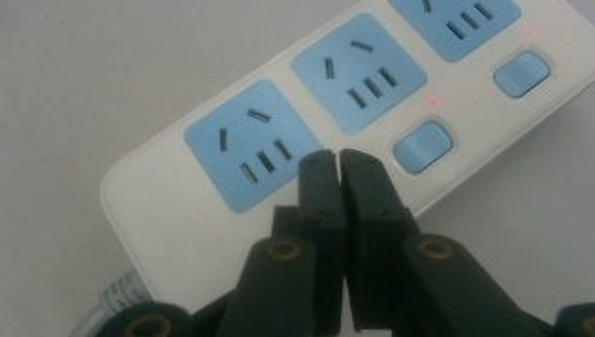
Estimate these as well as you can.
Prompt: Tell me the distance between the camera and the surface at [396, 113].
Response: 12.9 cm.

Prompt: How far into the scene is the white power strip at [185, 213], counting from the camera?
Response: 12.4 cm.

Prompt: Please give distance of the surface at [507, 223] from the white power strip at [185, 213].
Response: 11.1 cm.

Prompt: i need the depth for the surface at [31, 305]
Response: 14.9 cm.

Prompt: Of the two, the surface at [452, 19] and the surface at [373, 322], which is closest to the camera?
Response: The surface at [373, 322].

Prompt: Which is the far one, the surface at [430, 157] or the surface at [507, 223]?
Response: The surface at [507, 223].

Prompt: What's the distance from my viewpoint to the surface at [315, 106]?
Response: 13.1 cm.

